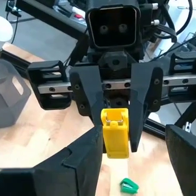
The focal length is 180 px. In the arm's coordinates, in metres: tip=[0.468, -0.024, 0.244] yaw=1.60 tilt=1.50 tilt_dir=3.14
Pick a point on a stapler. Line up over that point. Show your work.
Stapler: at (115, 132)
Spot straight below the gripper: (127, 140)
Gap right in the picture: about -0.010 m
Gap up in the picture: about -0.001 m
Picture right, in the arm's axes = (cos(yaw), sin(yaw)) = (cos(1.60), sin(1.60)) = (-0.029, 1.000)
Picture up, in the arm's axes = (-sin(yaw), cos(yaw)) = (-1.000, -0.029)
Move = gap right * picture right + gap up * picture up = -0.010 * (-0.029, 1.000) + (-0.001) * (-1.000, -0.029) = (0.001, -0.010) m
New position = tip + move = (0.468, -0.024) + (0.001, -0.010) = (0.469, -0.034) m
Distance to move = sqrt(0.001^2 + (-0.010)^2) = 0.010 m
Lined up already (within 0.02 m)? 0.010 < 0.02, so yes
